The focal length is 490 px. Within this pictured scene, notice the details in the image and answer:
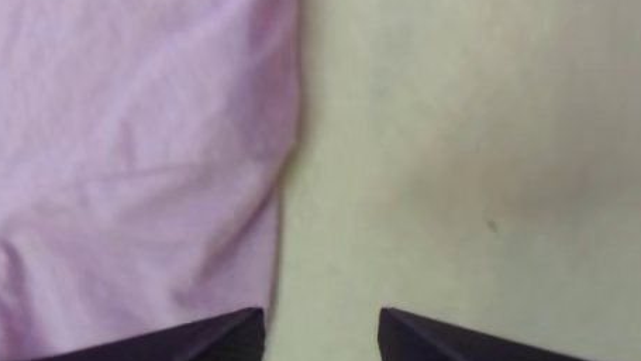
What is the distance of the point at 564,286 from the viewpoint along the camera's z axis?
5.46 inches

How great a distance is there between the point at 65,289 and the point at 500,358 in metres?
0.178

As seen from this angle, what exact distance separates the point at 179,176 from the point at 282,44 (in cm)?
5.6

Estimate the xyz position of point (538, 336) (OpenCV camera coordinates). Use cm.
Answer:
(7.2, 5.1, 14.3)

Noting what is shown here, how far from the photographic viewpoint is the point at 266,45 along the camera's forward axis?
0.472 feet

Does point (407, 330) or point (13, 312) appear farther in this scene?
point (13, 312)

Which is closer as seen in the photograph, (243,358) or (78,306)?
(243,358)

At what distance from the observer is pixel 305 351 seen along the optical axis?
161mm

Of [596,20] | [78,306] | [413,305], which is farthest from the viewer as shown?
[78,306]

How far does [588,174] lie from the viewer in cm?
13.1

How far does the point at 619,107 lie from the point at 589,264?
50 millimetres

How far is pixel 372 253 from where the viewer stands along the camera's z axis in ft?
0.490

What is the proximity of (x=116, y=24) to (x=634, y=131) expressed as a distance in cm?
17.5

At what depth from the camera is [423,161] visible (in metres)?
0.141

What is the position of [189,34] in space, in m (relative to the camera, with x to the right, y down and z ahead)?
(-0.042, -0.048, 0.149)

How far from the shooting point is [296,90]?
0.145 meters

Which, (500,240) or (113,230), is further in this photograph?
(113,230)

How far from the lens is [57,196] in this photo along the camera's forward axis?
0.171 metres

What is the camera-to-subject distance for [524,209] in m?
0.137

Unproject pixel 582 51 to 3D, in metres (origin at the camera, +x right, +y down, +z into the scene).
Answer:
(0.077, -0.039, 0.125)

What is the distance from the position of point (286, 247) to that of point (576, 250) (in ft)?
0.306

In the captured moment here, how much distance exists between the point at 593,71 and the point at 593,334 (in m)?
0.086

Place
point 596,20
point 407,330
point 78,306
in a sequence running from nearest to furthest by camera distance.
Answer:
point 407,330 < point 596,20 < point 78,306
